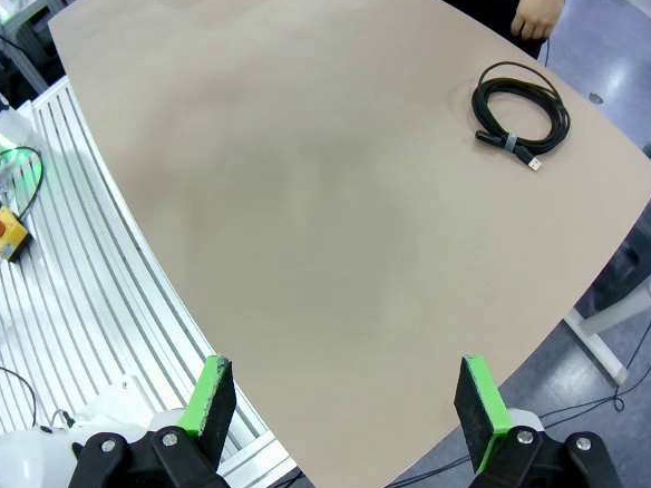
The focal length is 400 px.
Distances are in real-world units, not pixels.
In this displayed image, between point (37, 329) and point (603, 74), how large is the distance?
254.2 centimetres

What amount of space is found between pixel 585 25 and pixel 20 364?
298.3 centimetres

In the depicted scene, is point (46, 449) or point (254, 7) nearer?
point (46, 449)

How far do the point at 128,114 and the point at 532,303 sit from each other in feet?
1.961

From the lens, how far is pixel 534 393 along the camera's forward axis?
1.133 meters

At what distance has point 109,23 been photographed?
676mm

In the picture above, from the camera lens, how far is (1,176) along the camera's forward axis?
2.342 feet

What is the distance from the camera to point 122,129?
53.0 centimetres

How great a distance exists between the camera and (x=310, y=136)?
48.6 cm

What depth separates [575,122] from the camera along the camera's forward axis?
0.469m

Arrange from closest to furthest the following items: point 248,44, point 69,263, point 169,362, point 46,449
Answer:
point 46,449
point 169,362
point 248,44
point 69,263

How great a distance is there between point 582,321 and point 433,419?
1144 mm

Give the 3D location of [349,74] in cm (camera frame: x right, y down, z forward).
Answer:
(3.2, -23.6, 52.6)

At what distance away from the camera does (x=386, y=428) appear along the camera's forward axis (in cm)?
34.6

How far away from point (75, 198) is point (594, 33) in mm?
2697

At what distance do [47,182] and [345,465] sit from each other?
2.582 ft

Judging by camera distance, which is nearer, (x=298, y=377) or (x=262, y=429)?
(x=298, y=377)

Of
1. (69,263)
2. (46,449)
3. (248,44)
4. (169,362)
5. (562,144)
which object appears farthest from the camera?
(69,263)

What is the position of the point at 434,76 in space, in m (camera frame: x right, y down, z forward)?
(0.149, -0.234, 0.515)

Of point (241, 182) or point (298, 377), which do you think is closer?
point (298, 377)

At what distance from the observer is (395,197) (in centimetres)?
44.1

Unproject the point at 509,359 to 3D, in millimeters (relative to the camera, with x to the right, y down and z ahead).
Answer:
(182, 113, 359)

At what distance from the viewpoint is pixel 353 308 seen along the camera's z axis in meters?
0.396
